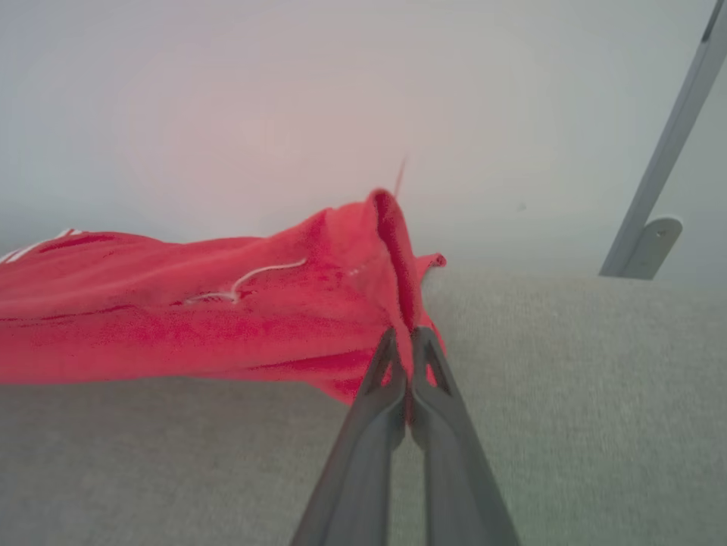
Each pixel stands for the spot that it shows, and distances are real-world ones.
distance from point column 659, row 459 to point column 562, row 516 is roughly 0.065 metres
Looking through the camera, point column 562, row 516 is about 0.169 metres away.
Of point column 26, row 123 and point column 507, row 369, the camera is closer to point column 507, row 369.
Point column 659, row 459 appears at a camera distance of 0.180 metres.
The depth of point column 270, row 416 is 0.220 metres.
